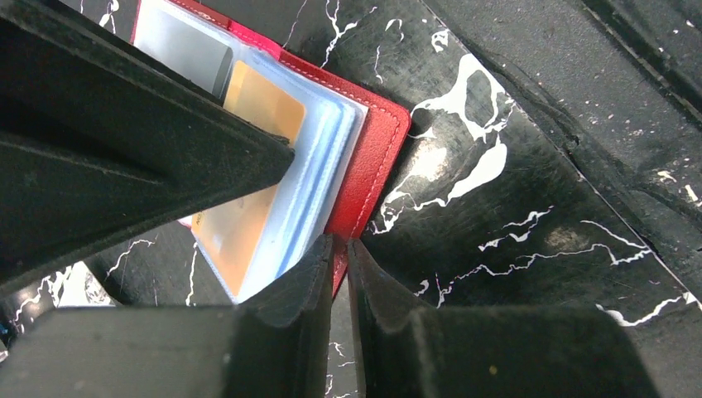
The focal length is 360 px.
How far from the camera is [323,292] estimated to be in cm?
10.3

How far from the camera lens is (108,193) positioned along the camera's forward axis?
0.281 feet

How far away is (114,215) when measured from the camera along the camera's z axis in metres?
0.090

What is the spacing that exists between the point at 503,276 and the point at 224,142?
105mm

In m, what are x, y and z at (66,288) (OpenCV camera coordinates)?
(-0.196, 0.061, 0.249)

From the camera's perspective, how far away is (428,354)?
0.104 ft

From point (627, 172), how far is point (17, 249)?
0.167m

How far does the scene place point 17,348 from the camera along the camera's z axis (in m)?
0.031

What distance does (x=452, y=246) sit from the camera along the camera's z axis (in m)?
0.135

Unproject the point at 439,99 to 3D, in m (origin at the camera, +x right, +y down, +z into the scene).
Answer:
(0.034, -0.037, 0.128)

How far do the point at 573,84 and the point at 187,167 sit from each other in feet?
0.394

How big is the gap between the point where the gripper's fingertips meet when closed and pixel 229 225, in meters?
0.047

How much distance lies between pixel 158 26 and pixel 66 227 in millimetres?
125

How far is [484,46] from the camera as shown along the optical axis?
0.122m

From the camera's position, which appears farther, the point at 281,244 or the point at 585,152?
the point at 281,244

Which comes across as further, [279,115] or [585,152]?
[279,115]

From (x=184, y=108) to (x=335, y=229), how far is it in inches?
2.96

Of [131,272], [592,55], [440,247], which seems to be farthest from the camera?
[131,272]

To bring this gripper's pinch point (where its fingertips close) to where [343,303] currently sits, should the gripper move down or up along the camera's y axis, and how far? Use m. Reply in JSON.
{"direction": "down", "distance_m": 0.028}

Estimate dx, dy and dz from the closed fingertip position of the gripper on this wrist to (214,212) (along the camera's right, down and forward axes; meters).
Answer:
(-0.056, -0.013, 0.011)

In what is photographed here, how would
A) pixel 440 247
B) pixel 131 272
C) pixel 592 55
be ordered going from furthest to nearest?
pixel 131 272 → pixel 440 247 → pixel 592 55

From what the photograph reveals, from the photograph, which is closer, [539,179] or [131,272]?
[539,179]

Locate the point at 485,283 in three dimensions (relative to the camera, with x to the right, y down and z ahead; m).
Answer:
(0.052, 0.030, 0.132)

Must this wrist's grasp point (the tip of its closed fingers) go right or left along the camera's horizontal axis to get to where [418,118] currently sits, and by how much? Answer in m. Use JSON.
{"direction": "right", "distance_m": 0.030}

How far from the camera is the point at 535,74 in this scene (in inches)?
4.60

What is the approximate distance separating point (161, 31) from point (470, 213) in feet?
0.532

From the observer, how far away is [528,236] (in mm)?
123
